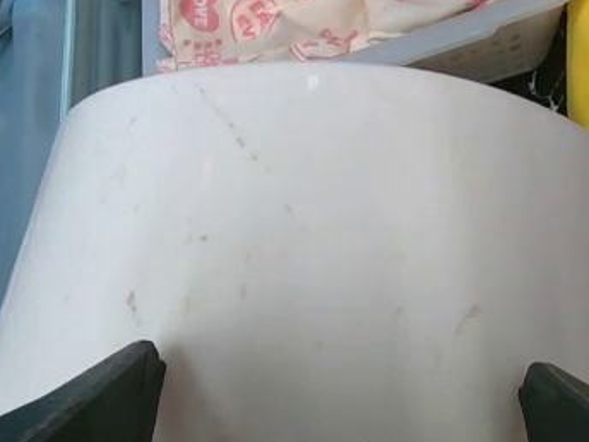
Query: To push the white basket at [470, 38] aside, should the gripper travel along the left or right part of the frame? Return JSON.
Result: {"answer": "right"}
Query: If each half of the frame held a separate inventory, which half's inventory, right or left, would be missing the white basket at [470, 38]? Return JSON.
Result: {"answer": "left"}
